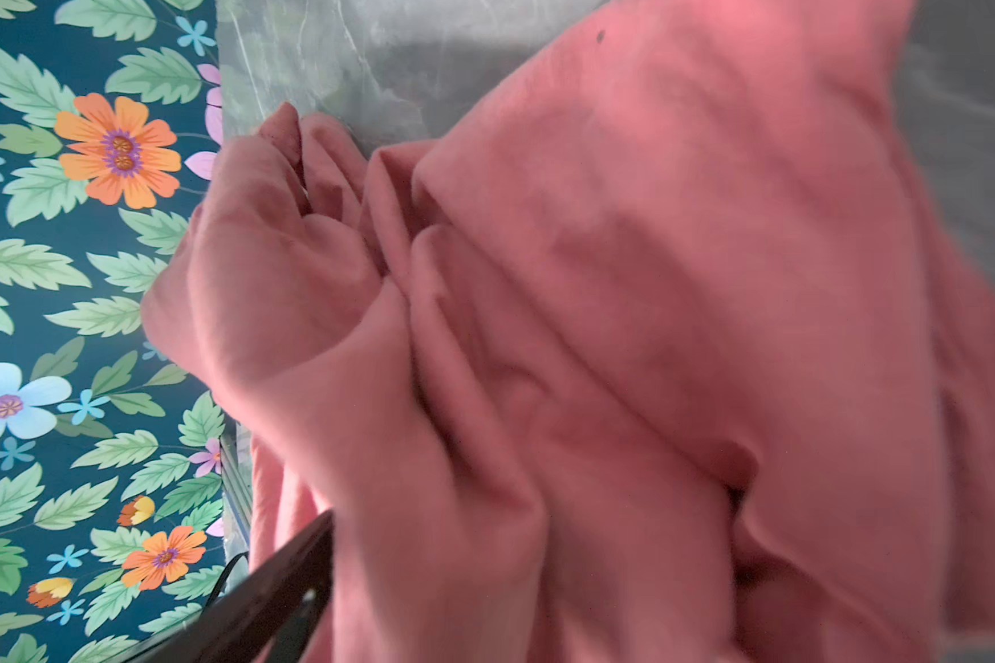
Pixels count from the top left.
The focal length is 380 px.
Input: Which way, and how far, should the hand shift sideways to be centered on the salmon-pink cloth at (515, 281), in centimetres? Answer in JSON. Use signs: + is right.
Output: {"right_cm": -0.3}
Input: I want to point straight at the salmon-pink cloth. In my camera view, up or down? Answer in JSON.
Output: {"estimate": "up"}
Input: Would a 9 cm advance of the TCP along its approach vector fall short of the salmon-pink cloth? Answer in JSON.
Output: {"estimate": false}
